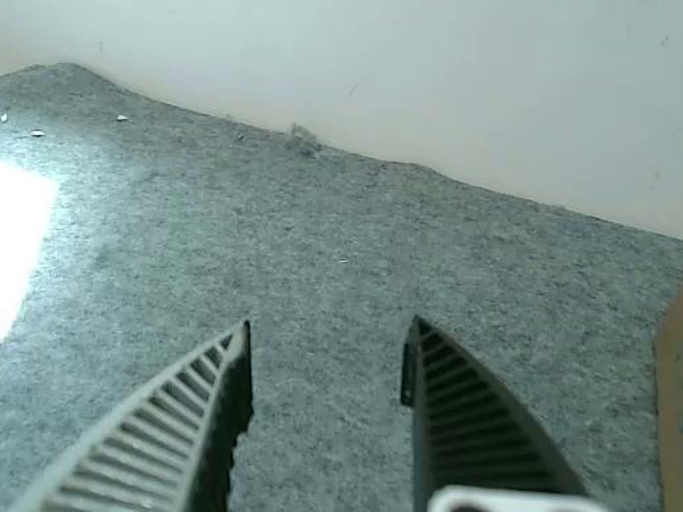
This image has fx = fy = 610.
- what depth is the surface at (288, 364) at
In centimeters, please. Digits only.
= 36
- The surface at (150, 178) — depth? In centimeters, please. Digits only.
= 46
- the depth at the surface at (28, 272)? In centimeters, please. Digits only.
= 37
